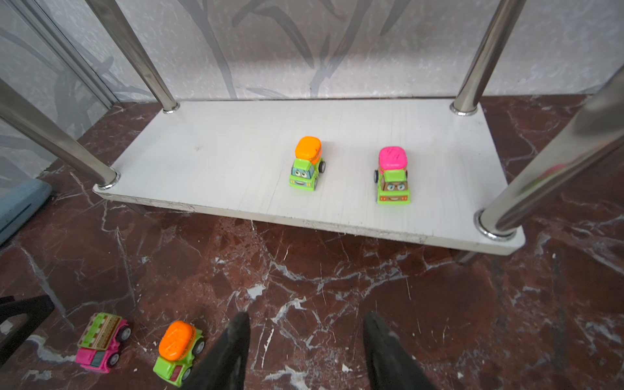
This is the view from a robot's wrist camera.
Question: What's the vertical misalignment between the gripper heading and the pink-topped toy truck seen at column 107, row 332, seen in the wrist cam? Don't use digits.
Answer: Down: fourteen centimetres.

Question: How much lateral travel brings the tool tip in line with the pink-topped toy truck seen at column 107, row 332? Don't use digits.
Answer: Left: twenty-one centimetres.

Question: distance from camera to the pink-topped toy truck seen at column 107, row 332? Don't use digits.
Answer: Twenty-three centimetres.

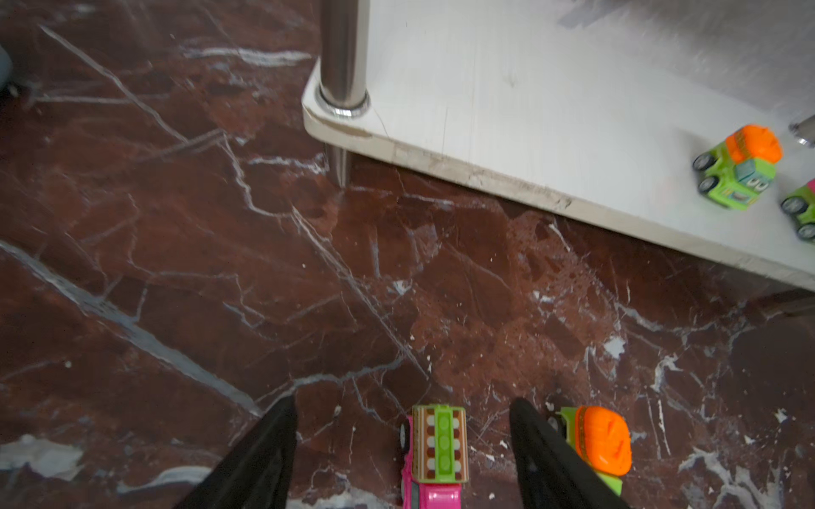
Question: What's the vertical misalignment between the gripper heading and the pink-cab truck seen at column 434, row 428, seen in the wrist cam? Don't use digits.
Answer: Down: five centimetres.

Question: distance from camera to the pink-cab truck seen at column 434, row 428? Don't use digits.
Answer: Fourteen centimetres.

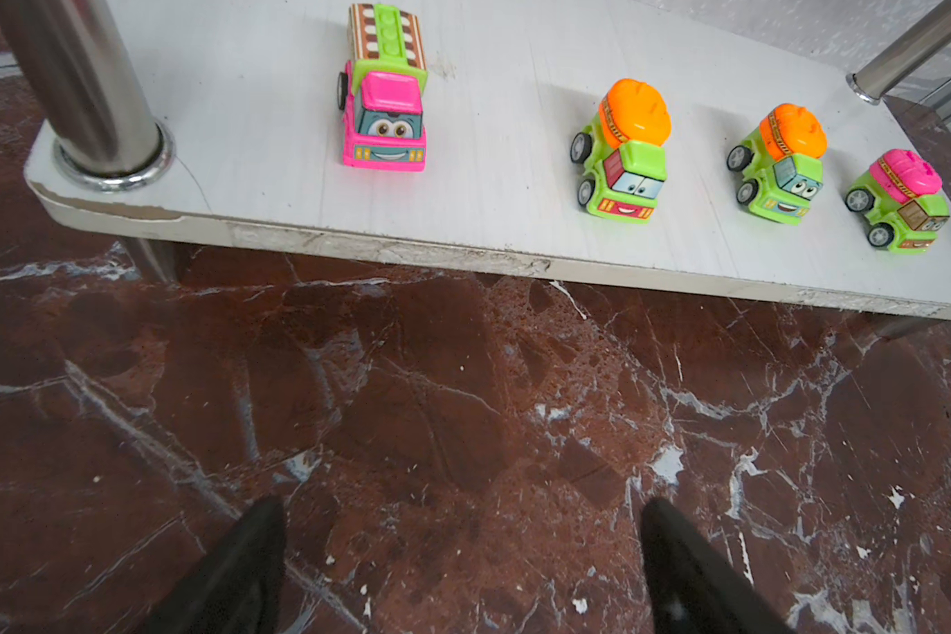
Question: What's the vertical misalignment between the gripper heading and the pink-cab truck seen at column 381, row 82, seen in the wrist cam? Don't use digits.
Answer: Up: seven centimetres.

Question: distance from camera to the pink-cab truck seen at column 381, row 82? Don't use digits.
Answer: Fifteen centimetres.

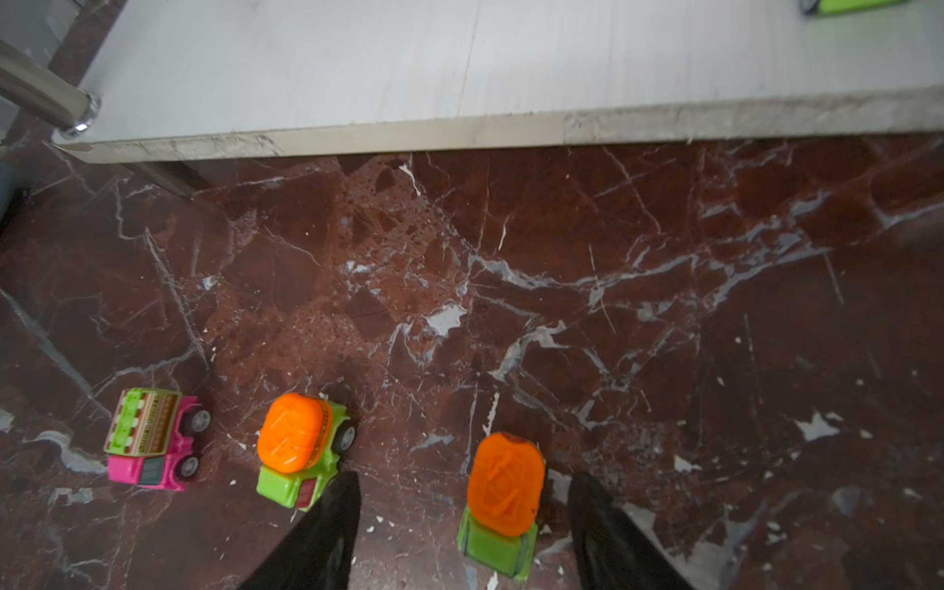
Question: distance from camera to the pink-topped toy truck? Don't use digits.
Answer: Seventeen centimetres.

